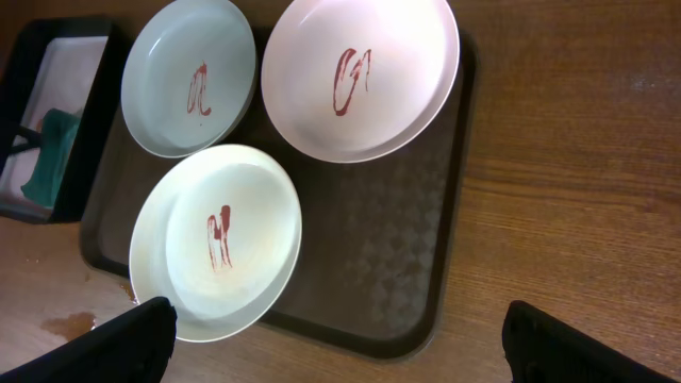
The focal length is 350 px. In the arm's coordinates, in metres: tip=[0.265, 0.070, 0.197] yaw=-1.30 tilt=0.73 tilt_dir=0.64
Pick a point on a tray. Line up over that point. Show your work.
Tray: pixel (394, 267)
Spot straight below the gripper: (413, 290)
Offset right in the image: about -0.016 m
Offset up in the image: about 0.019 m
Image right, in the arm's axes = (cos(yaw), sin(yaw)) = (cos(-1.30), sin(-1.30)) = (0.267, -0.964)
Image up, in the arm's axes = (-sin(yaw), cos(yaw)) = (0.964, 0.267)
Move = offset right * image right + offset up * image up = -0.016 * (0.267, -0.964) + 0.019 * (0.964, 0.267) = (0.014, 0.020) m
New position = tip + move = (0.265, 0.070) + (0.014, 0.020) = (0.279, 0.090) m
Distance to move = sqrt(0.014^2 + 0.020^2) = 0.024 m
Lined up to begin with (within 0.02 m)? 0.024 >= 0.02, so no
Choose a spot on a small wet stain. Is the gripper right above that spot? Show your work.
Small wet stain: pixel (75, 320)
Spot straight below the gripper: (413, 290)
Offset right in the image: about -0.384 m
Offset up in the image: about -0.042 m
Image right, in the arm's axes = (cos(yaw), sin(yaw)) = (cos(-1.30), sin(-1.30)) = (0.267, -0.964)
Image up, in the arm's axes = (-sin(yaw), cos(yaw)) = (0.964, 0.267)
Move = offset right * image right + offset up * image up = -0.384 * (0.267, -0.964) + (-0.042) * (0.964, 0.267) = (-0.143, 0.359) m
New position = tip + move = (0.265, 0.070) + (-0.143, 0.359) = (0.122, 0.429) m
Distance to move = sqrt((-0.143)^2 + 0.359^2) = 0.386 m
Lined up (within 0.02 m)? 0.386 >= 0.02, so no
